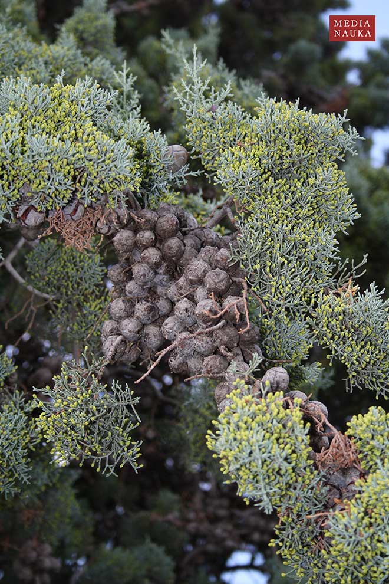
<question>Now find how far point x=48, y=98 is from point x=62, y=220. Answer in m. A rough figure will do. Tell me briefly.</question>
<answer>Estimated: 0.13 meters.</answer>
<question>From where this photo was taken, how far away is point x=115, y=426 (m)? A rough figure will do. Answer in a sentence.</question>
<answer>It's roughly 0.98 meters from the lens.</answer>
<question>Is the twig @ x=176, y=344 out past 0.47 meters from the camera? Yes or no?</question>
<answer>Yes</answer>
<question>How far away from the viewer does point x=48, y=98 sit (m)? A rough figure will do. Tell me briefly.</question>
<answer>Depth: 0.98 meters.</answer>
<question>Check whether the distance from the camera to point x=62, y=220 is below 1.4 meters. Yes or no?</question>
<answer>Yes</answer>
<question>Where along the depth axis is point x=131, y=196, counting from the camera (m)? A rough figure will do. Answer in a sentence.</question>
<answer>I'd say 1.01 meters.</answer>
